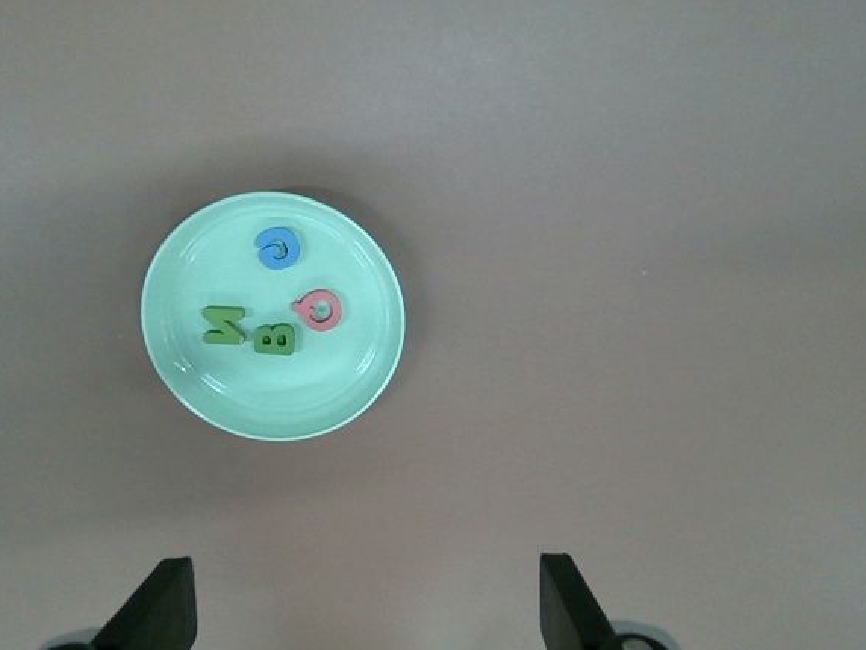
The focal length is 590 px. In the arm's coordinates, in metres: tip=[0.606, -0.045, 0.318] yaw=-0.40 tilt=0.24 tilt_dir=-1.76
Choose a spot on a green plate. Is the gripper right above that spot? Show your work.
Green plate: at (273, 368)
Where the gripper would land: (367, 292)
Error right in the picture ≈ -0.079 m
Error up in the picture ≈ -0.063 m
Picture right, in the arm's axes = (cos(yaw), sin(yaw)) = (cos(-0.40), sin(-0.40)) = (0.921, -0.389)
Picture up, in the arm's axes = (-sin(yaw), cos(yaw)) = (0.389, 0.921)
Move = error right × picture right + error up × picture up = -0.079 × (0.921, -0.389) + (-0.063) × (0.389, 0.921) = (-0.097, -0.027) m
Goal = tip + move = (0.606, -0.045) + (-0.097, -0.027) = (0.509, -0.072) m
Distance to move = √((-0.097)² + (-0.027)²) = 0.101 m
Lined up (within 0.02 m)? 0.101 ≥ 0.02, so no
